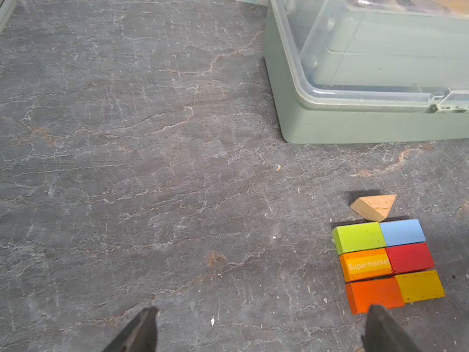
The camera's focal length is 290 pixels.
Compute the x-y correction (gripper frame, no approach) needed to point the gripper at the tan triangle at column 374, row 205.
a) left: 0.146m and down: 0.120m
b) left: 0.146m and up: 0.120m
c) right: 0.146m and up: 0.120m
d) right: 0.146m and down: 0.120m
d

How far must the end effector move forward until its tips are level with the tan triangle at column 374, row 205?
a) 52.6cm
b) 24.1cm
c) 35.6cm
b

